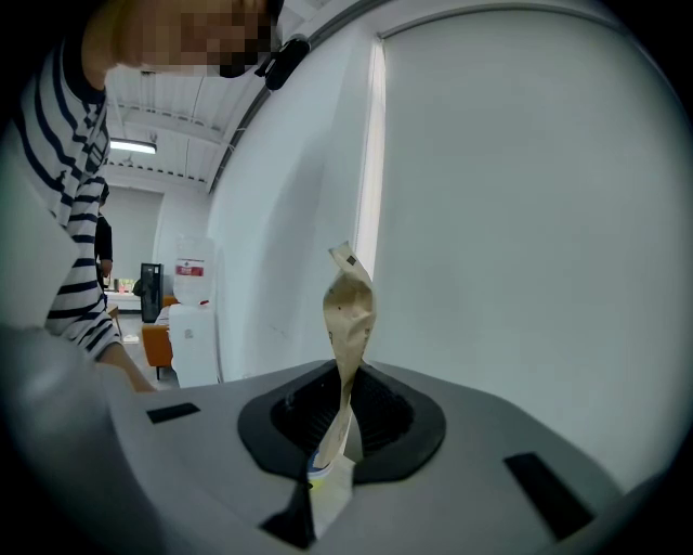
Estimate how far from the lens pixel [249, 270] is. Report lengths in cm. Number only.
49.9
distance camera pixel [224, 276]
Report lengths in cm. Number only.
77.7
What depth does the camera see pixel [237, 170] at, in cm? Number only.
97.3
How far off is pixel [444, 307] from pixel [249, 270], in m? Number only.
0.559
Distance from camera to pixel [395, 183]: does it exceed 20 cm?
Yes
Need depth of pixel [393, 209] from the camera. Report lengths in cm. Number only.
35.5
